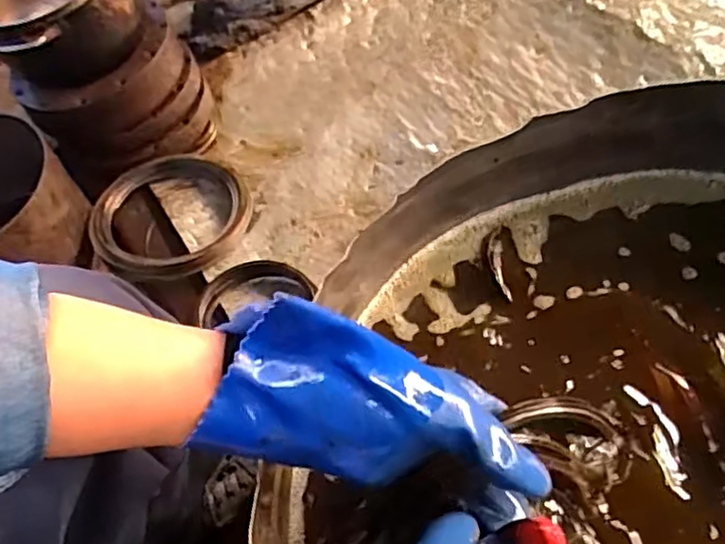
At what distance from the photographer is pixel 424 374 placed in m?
0.366

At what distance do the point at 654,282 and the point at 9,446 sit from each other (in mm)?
451

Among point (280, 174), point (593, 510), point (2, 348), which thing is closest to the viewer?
point (2, 348)

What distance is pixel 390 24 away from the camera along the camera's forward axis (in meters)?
1.137

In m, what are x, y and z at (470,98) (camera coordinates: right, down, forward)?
(0.178, -0.284, 1.120)

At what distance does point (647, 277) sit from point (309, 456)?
0.316m

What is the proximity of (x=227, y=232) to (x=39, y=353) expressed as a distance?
580 mm

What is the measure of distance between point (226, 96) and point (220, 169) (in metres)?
0.178

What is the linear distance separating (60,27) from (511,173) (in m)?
0.623

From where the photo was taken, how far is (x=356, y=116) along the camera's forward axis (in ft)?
3.470

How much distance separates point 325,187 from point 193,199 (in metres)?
0.189

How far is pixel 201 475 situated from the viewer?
0.618 m

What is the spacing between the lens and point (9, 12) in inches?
36.61

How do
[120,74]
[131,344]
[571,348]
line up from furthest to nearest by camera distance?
1. [120,74]
2. [571,348]
3. [131,344]

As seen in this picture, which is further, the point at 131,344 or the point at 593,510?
the point at 593,510

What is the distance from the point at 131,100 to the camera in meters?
0.926

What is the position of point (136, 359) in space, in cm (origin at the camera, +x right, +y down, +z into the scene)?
(-11.2, 4.3, 32.8)

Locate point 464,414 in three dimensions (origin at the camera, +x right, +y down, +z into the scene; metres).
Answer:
(0.056, 0.079, 0.361)

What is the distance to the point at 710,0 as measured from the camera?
1.168 m

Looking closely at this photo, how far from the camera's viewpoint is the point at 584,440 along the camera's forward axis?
1.474 feet

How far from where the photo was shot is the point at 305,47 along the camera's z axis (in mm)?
1128

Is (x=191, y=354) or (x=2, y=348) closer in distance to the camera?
(x=2, y=348)

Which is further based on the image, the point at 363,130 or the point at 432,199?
the point at 363,130
